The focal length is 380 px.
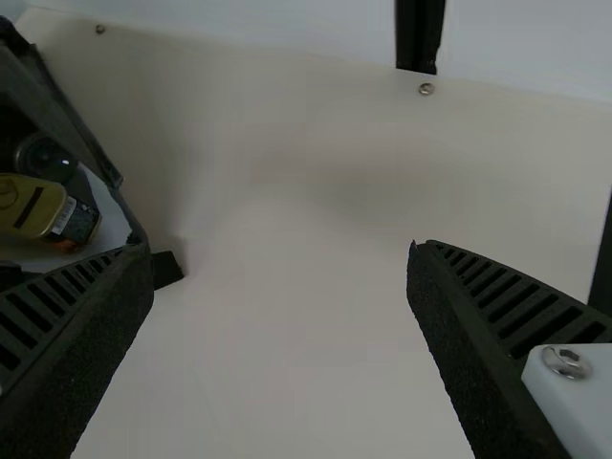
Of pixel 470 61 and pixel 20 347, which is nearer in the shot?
pixel 20 347

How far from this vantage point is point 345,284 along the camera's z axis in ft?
0.980

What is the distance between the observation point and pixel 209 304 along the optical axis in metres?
0.319

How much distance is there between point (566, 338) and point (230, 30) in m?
0.447

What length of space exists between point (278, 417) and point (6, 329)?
0.235 metres

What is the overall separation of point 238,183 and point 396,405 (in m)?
0.231

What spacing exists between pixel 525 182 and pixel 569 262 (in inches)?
2.73

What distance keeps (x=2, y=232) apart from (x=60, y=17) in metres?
0.361

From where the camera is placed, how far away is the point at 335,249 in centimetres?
31.1

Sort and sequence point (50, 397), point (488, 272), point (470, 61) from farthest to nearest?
point (470, 61) > point (488, 272) > point (50, 397)

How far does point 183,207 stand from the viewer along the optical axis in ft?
1.184

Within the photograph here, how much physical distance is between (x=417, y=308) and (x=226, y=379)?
0.746 ft

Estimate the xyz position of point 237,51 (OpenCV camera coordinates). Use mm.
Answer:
(-78, -201, 423)

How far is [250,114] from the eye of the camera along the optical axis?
0.385 m

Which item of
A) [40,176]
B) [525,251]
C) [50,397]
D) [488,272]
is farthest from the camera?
[40,176]

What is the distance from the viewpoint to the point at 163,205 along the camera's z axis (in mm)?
368

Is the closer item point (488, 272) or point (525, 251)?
point (488, 272)

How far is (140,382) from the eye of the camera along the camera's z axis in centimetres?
30.7

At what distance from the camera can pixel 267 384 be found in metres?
0.284

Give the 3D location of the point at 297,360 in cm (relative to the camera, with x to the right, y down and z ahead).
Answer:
(-0.7, 10.1, 28.6)

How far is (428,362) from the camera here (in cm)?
26.5

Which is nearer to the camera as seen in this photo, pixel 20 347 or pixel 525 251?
pixel 20 347

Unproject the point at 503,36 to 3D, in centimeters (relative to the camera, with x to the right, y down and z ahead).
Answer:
(15.4, -15.0, 29.0)
